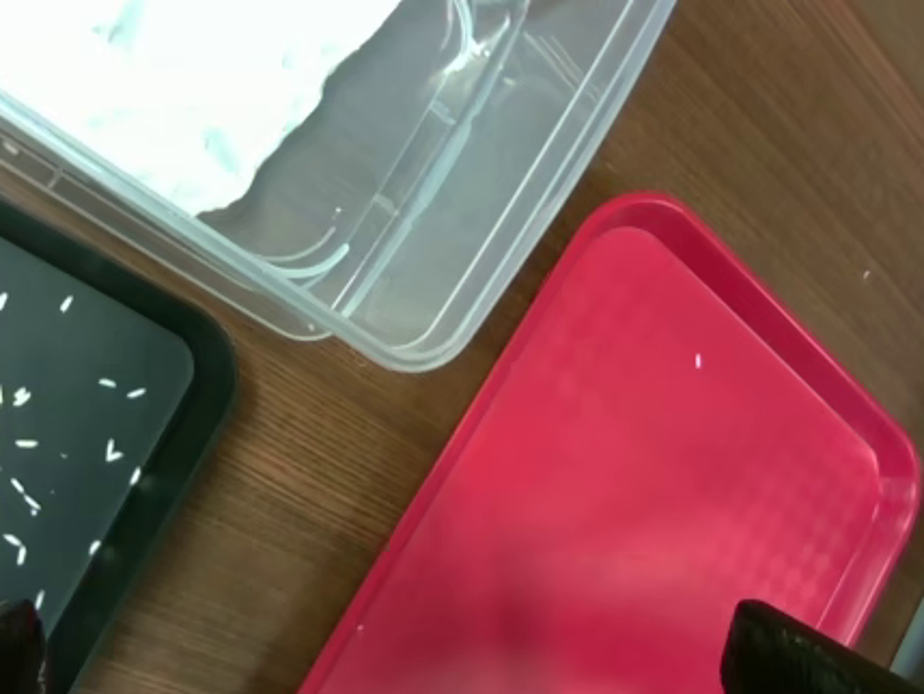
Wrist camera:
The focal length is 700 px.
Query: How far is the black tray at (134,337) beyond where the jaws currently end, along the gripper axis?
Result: Looking down the gripper's axis, the fingertips are behind the black tray by 17.0 cm.
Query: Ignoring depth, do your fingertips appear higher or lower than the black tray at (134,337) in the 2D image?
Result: The fingertips are lower in the 2D image.
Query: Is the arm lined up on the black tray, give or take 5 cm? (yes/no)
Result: no
